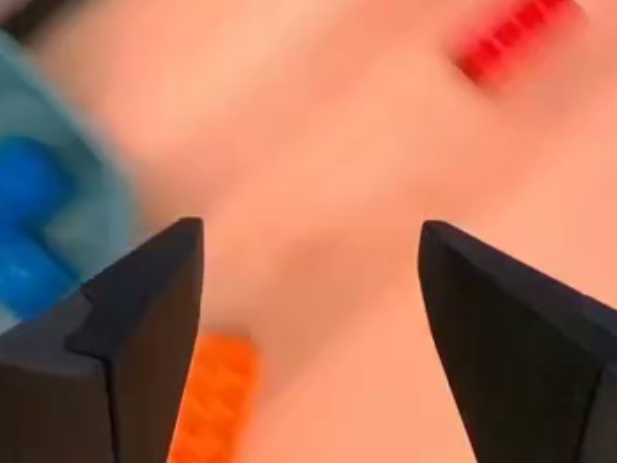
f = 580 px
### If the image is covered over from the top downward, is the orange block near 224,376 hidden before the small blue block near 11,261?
No.

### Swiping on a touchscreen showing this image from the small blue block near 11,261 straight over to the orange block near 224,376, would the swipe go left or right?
Right.

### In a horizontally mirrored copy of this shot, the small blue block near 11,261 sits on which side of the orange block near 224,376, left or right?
Right.

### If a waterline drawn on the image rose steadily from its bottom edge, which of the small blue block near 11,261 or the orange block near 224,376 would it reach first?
The orange block.

